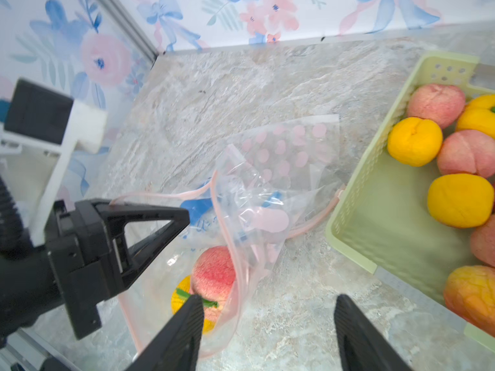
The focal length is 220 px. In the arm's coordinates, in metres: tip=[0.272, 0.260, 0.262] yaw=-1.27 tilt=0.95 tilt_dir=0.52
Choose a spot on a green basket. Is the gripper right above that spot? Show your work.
Green basket: pixel (382, 229)
Spot straight below the gripper: (324, 300)
Offset right in the image ≈ 0.094 m
Offset up in the image ≈ 0.089 m
Image right, in the arm's axes = (cos(yaw), sin(yaw)) = (cos(-1.27), sin(-1.27)) = (0.296, -0.955)
Image up, in the arm's axes = (-sin(yaw), cos(yaw)) = (0.955, 0.296)
Move = offset right · image right + offset up · image up = 0.094 · (0.296, -0.955) + 0.089 · (0.955, 0.296) = (0.113, -0.063) m
Goal = tip + move = (0.272, 0.260) + (0.113, -0.063) = (0.385, 0.197) m
Length of the move = √(0.113² + (-0.063)²) = 0.129 m
Lined up (within 0.02 m)? 0.129 ≥ 0.02, so no
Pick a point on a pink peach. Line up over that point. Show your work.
Pink peach: pixel (469, 153)
Spot straight below the gripper: (324, 300)
Offset right in the image ≈ 0.201 m
Offset up in the image ≈ 0.158 m
Image right, in the arm's axes = (cos(yaw), sin(yaw)) = (cos(-1.27), sin(-1.27)) = (0.296, -0.955)
Image up, in the arm's axes = (-sin(yaw), cos(yaw)) = (0.955, 0.296)
Move = offset right · image right + offset up · image up = 0.201 · (0.296, -0.955) + 0.158 · (0.955, 0.296) = (0.210, -0.145) m
Goal = tip + move = (0.272, 0.260) + (0.210, -0.145) = (0.482, 0.115) m
Length of the move = √(0.210² + (-0.145)²) = 0.255 m
Already lined up (within 0.02 m)? 0.255 ≥ 0.02, so no
